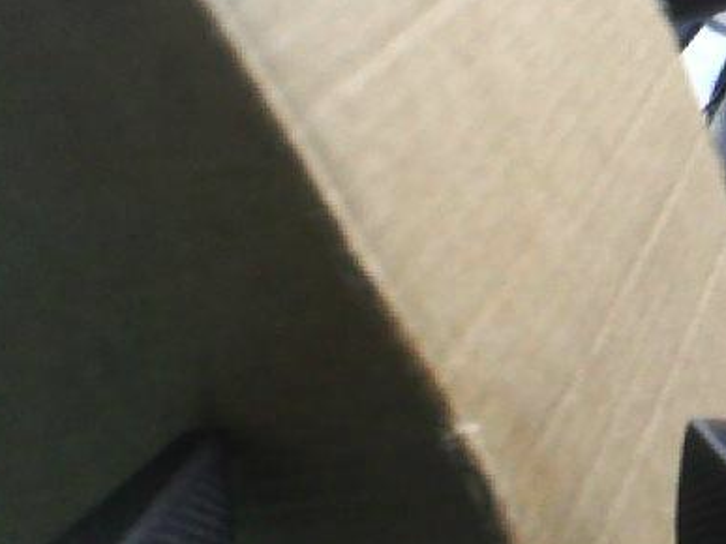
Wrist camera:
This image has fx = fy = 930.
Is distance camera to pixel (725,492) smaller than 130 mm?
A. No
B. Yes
B.
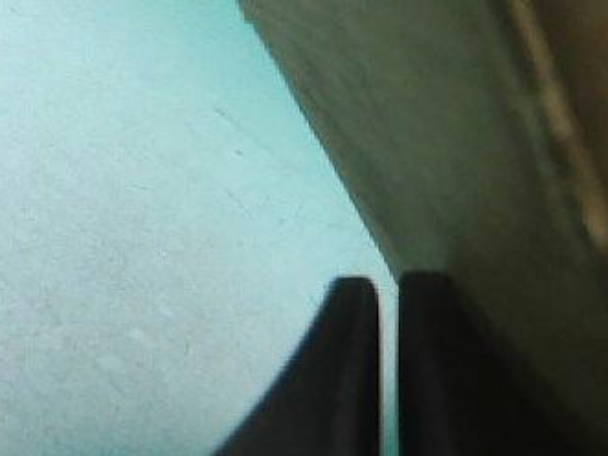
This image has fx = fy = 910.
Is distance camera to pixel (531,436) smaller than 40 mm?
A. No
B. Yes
A.
